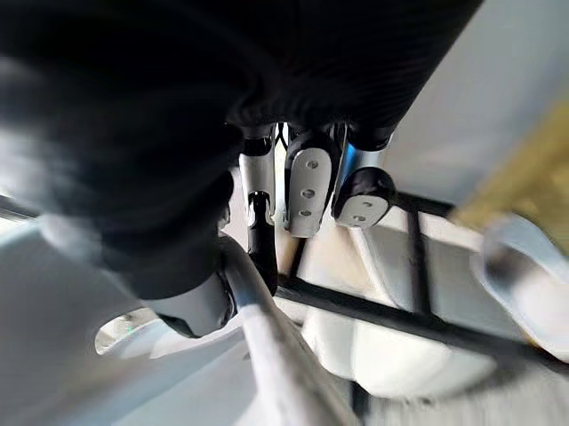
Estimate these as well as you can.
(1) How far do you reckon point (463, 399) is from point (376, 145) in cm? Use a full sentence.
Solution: The distance separating point (463, 399) and point (376, 145) is roughly 122.9 cm.
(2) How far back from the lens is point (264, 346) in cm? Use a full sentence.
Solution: The camera is separated from point (264, 346) by 7.2 cm.
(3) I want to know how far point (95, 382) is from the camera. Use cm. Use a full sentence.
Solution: Point (95, 382) lies at roughly 13.6 cm from the camera.
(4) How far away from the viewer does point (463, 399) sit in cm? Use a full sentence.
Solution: The distance between the lens and point (463, 399) is 93.8 cm.
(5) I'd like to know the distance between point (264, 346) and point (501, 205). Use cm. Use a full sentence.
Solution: From point (264, 346) to point (501, 205) it is 50.6 cm.
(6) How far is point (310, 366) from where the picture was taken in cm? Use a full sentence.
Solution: The estimated depth of point (310, 366) from the camera is 6.9 cm.
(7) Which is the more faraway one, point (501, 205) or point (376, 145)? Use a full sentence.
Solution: Measured from the camera, the farther of point (501, 205) and point (376, 145) is point (501, 205).
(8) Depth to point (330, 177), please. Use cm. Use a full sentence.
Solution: Point (330, 177) is at a depth of 11.5 cm.
